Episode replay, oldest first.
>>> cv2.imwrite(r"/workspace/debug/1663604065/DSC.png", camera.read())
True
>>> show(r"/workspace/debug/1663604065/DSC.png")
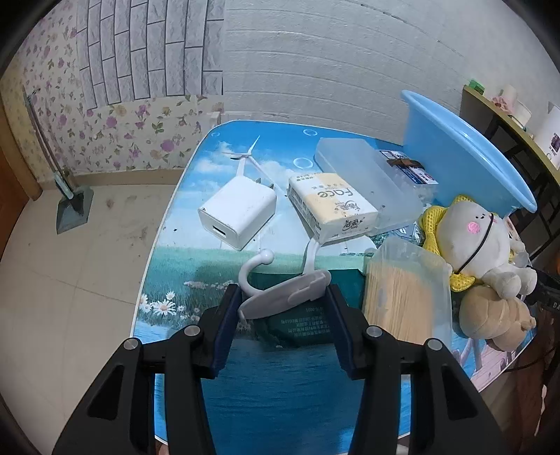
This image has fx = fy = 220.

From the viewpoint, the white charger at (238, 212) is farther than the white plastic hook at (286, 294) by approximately 2.8 centimeters.
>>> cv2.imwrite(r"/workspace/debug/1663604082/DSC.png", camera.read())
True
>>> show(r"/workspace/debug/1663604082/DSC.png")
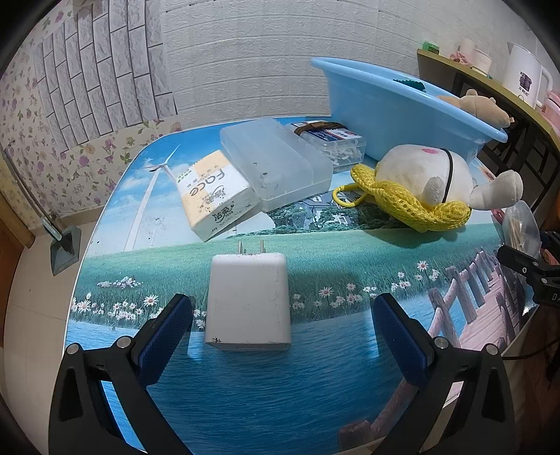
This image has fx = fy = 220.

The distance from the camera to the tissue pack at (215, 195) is 13.2 centimeters.
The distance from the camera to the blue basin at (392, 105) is 13.1 centimeters.
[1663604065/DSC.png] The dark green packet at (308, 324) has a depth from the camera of 11.4 centimeters.
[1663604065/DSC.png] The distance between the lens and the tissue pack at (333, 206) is 14.3 centimeters.
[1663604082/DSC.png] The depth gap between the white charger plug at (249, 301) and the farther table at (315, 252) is 4.5 centimeters.
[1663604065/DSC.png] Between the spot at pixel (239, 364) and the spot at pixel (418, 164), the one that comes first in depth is the spot at pixel (239, 364).
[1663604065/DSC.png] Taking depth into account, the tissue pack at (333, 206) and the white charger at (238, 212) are 6.4 centimeters apart.
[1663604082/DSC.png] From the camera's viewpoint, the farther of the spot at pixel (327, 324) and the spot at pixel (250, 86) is the spot at pixel (250, 86).
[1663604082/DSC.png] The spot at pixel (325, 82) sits 58.9 centimeters from the camera.
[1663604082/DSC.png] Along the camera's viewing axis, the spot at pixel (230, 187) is 13.2 centimeters out.
